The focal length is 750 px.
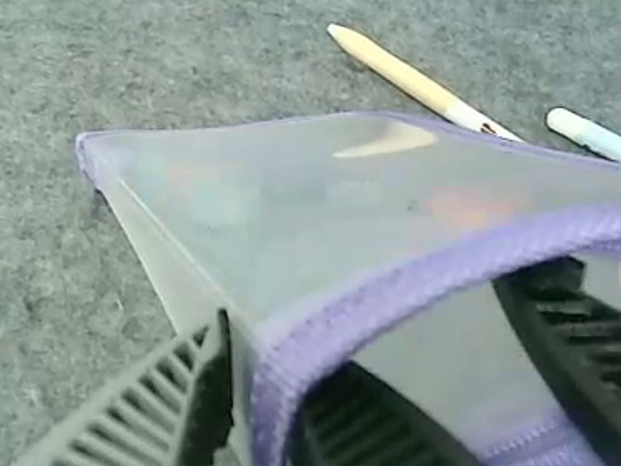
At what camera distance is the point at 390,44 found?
0.368 m

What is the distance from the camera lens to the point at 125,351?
0.871 feet

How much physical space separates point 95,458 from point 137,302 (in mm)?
185

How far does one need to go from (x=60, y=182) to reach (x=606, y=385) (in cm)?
23.7

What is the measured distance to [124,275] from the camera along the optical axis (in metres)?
0.278

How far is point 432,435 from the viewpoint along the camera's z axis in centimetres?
10.0

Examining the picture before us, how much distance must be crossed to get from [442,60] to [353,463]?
306 mm

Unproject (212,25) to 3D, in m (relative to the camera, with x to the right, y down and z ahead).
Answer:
(-0.046, -0.096, 0.345)

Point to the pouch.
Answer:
(315, 215)

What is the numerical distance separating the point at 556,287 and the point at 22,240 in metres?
0.214

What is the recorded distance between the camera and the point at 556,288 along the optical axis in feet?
0.380

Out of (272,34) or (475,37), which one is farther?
(475,37)

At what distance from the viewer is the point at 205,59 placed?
13.18 inches

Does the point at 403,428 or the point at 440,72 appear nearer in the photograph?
the point at 403,428

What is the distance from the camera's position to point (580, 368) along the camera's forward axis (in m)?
0.102

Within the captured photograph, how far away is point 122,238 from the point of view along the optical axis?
286mm

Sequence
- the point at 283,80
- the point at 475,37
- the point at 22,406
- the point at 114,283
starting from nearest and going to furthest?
the point at 22,406
the point at 114,283
the point at 283,80
the point at 475,37

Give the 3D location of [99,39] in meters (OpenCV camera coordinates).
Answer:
(-0.092, -0.085, 0.325)
